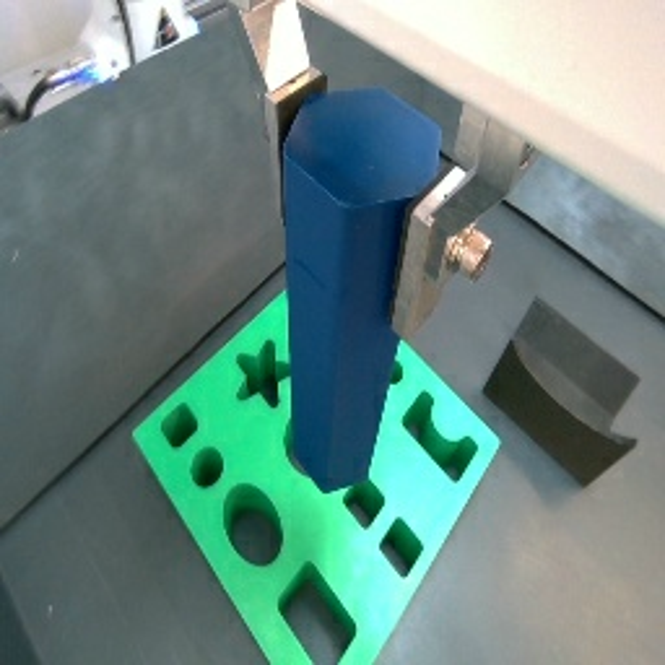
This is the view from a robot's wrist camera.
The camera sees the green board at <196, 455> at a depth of 0.339 m.
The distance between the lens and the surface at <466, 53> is 0.070 m.
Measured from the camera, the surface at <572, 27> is 0.063 m away.
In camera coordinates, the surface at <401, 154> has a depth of 0.134 m.
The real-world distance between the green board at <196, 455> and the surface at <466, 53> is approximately 0.320 m.
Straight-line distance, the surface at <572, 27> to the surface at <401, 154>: 0.073 m.
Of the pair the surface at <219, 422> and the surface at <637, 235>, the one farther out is the surface at <637, 235>.
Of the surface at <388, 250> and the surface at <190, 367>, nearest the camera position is the surface at <388, 250>.
